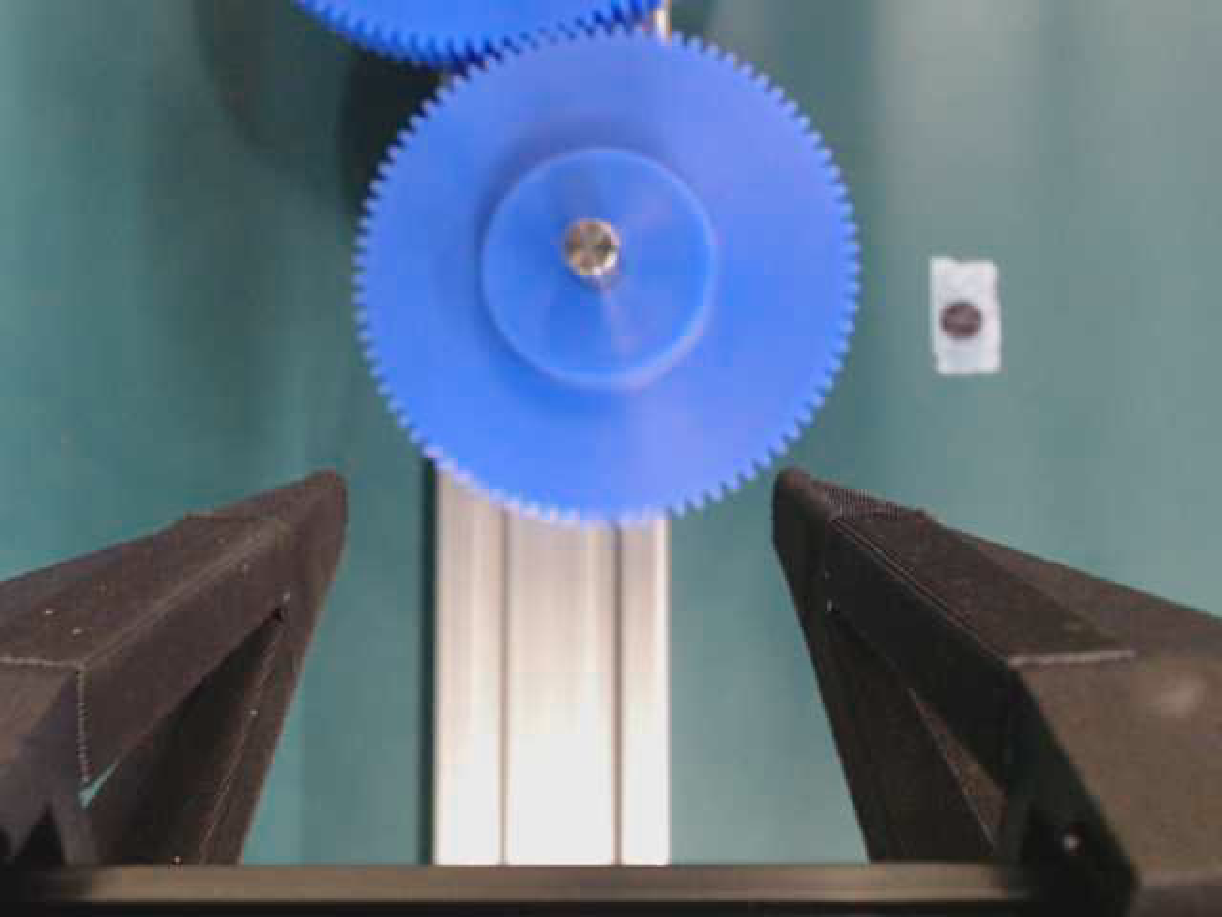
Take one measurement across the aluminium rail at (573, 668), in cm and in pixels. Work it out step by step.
Actual size ≈ 6.4 cm
Edges: (434, 668), (669, 668)
Size in the image = 669 - 434 = 235 px
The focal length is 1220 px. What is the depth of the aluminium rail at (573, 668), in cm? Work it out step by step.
Depth = focal length × actual size / size in the image = 1220 × 6.4 / 235 = 33.2 cm
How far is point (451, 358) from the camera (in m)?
0.299
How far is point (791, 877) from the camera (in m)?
0.082
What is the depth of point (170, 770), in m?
0.129
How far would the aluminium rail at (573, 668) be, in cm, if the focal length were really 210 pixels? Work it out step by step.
Depth = focal length × actual size / size in the image = 210 × 6.4 / 235 = 5.7 cm
